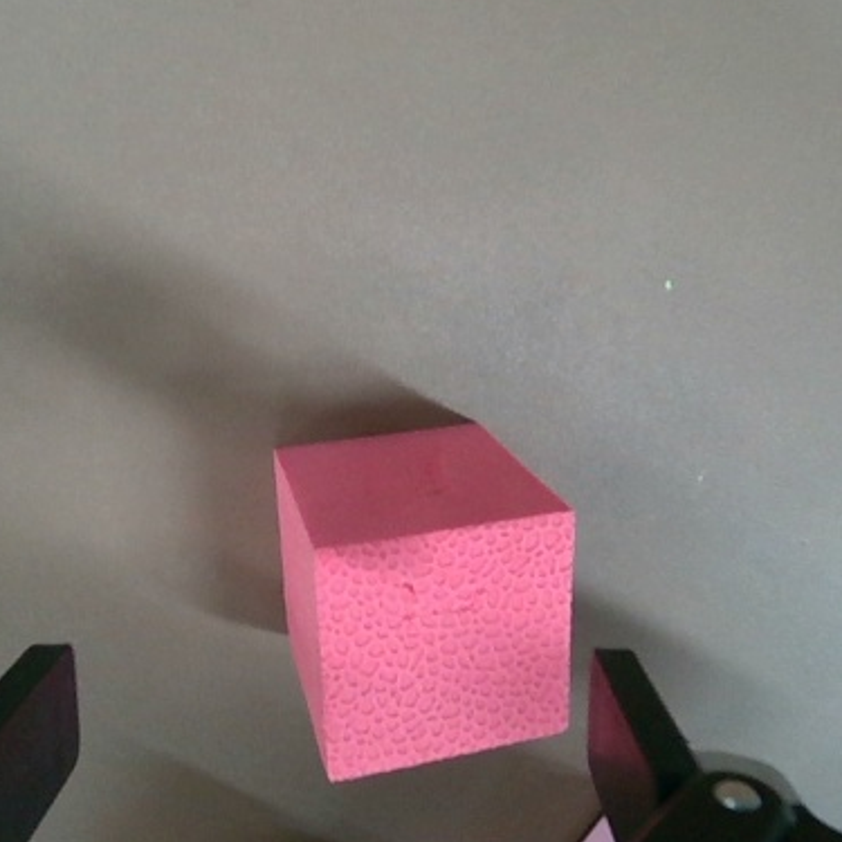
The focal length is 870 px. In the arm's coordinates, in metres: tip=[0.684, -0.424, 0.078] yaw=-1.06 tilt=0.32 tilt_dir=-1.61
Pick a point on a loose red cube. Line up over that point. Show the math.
Loose red cube: pixel (432, 596)
Going straight down, the gripper lands at: (304, 622)
Gap right in the image: about 0.027 m
Gap up in the image: about 0.005 m
Image right, in the arm's axes = (cos(yaw), sin(yaw)) = (cos(-1.06), sin(-1.06)) = (0.489, -0.872)
Image up, in the arm's axes = (-sin(yaw), cos(yaw)) = (0.872, 0.489)
Move = gap right * image right + gap up * image up = 0.027 * (0.489, -0.872) + 0.005 * (0.872, 0.489) = (0.018, -0.021) m
Target = tip + move = (0.684, -0.424) + (0.018, -0.021) = (0.702, -0.445) m
Distance to move = sqrt(0.018^2 + (-0.021)^2) = 0.028 m
Lined up to begin with (within 0.02 m)? 0.028 >= 0.02, so no
